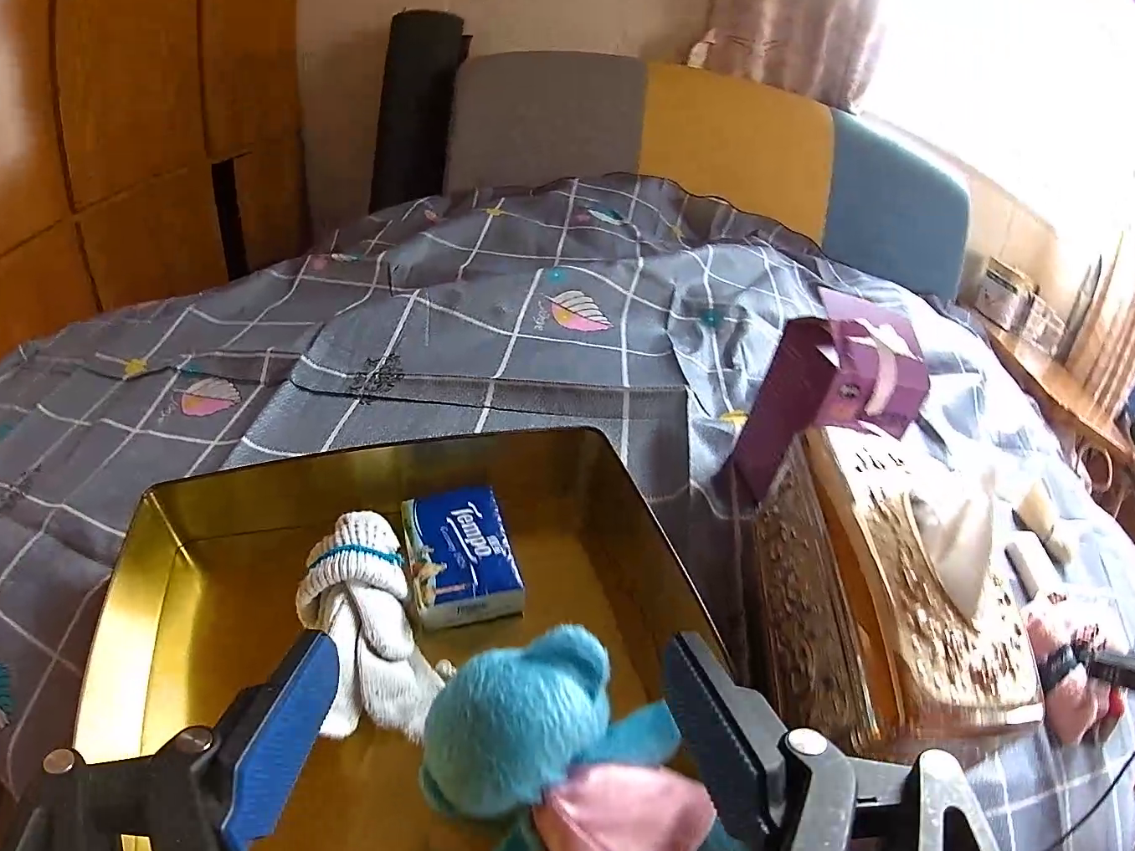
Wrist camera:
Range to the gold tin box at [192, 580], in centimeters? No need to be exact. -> 27 centimeters, roughly.
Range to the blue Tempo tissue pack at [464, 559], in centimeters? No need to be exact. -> 25 centimeters, roughly.
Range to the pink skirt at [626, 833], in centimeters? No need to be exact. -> 15 centimeters, roughly.
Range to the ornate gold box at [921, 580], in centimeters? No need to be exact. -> 15 centimeters, roughly.
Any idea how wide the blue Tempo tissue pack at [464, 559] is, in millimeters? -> 49 millimeters
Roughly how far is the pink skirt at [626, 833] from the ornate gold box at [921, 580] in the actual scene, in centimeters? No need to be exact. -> ~15 centimeters
